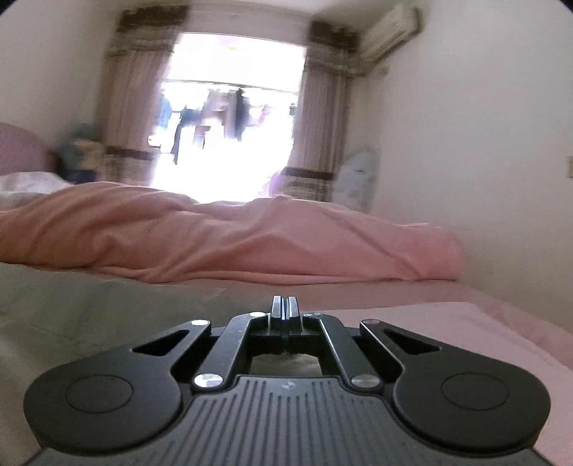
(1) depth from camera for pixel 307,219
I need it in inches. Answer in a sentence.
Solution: The depth of pixel 307,219 is 25.1 inches.
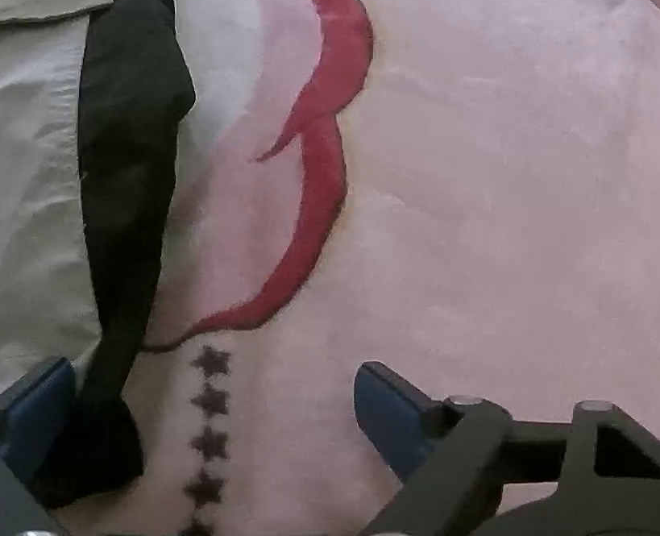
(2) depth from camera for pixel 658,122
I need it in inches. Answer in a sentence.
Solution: The depth of pixel 658,122 is 10.6 inches.
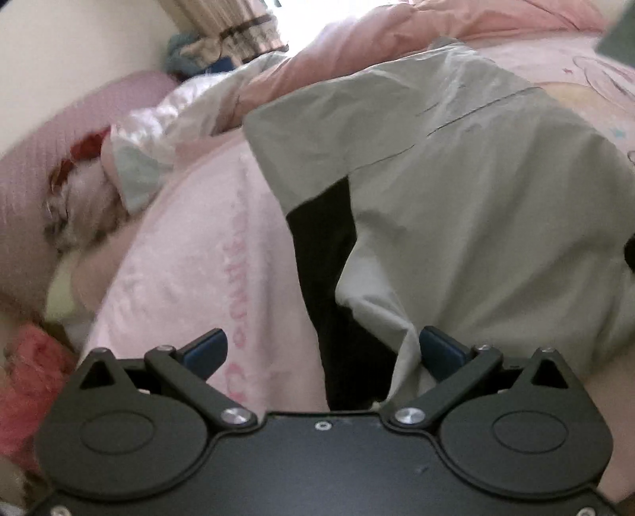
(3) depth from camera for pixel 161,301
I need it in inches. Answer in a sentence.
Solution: The depth of pixel 161,301 is 13.2 inches.
